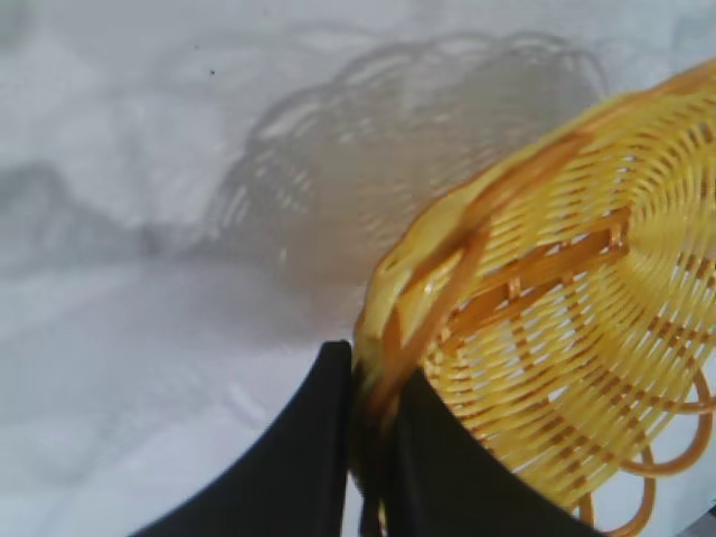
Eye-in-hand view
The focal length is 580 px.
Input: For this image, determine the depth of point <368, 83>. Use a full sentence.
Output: Point <368, 83> sits 6.6 inches from the camera.
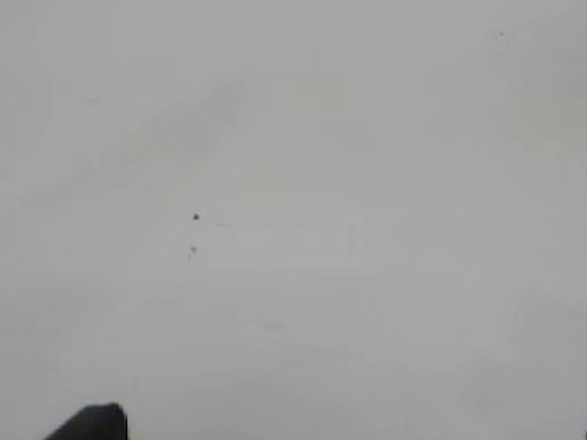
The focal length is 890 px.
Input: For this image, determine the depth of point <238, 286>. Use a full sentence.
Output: Point <238, 286> sits 16.0 inches from the camera.
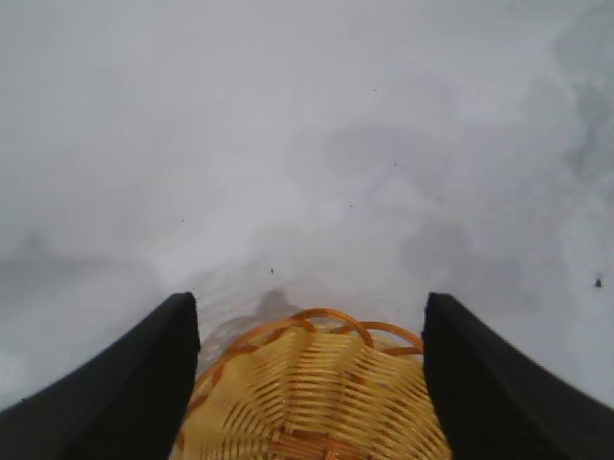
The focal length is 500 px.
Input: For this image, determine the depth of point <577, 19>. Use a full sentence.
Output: Point <577, 19> sits 13.7 inches from the camera.
